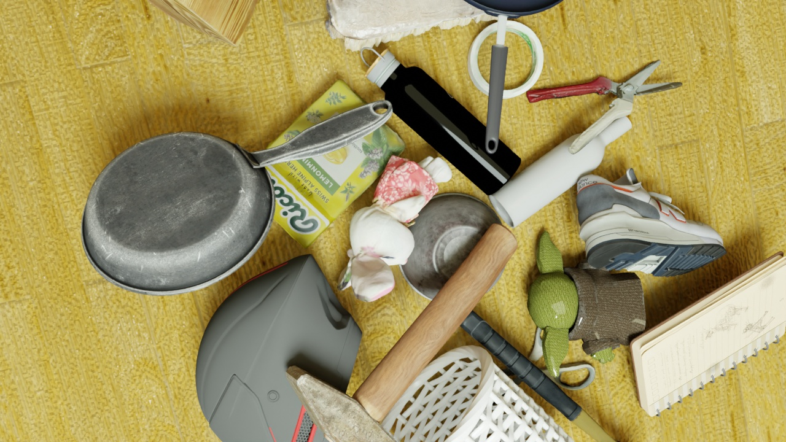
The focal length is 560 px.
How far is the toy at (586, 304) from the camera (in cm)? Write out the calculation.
Edge pixels: (549, 234), (550, 373)
Physical span across the view ≈ 17.5 cm
Span in pixels = √((550 - 549)² + (373 - 234)²) = 139 px
Distance from the camera = focal length · physical span / span in pixels = 560 · 17.5 / 139 = 70.5 cm
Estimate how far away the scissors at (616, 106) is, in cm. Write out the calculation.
Edge pixels: (569, 152), (678, 82)
Physical span across the view ≈ 16.3 cm
Span in pixels = √((678 - 569)² + (152 - 82)²) = 130 px
Distance from the camera = focal length · physical span / span in pixels = 560 · 16.3 / 130 = 70.2 cm
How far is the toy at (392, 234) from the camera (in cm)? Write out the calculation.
Edge pixels: (431, 156), (357, 299)
Physical span across the view ≈ 18.7 cm
Span in pixels = √((431 - 357)² + (299 - 156)²) = 161 px
Distance from the camera = focal length · physical span / span in pixels = 560 · 18.7 / 161 = 65.0 cm
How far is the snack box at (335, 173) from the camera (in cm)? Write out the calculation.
Edge pixels: (282, 228), (386, 124)
Physical span across the view ≈ 17.7 cm
Span in pixels = √((386 - 282)² + (228 - 124)²) = 147 px
Distance from the camera = focal length · physical span / span in pixels = 560 · 17.7 / 147 = 67.4 cm
